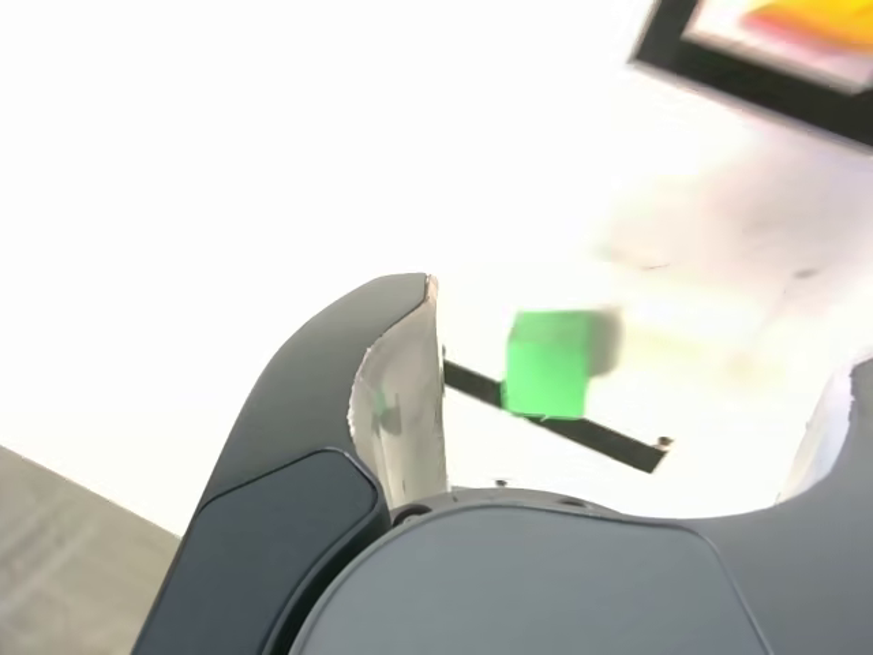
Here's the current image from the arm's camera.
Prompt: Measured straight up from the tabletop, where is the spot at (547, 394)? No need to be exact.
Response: It's 39 mm up.

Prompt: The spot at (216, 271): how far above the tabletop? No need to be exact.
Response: It's 0 mm up.

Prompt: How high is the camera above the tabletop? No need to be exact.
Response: It's 262 mm up.

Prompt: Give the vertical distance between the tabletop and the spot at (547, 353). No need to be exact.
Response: Its height is 38 mm.

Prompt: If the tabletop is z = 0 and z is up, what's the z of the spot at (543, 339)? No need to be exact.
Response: It's 33 mm up.

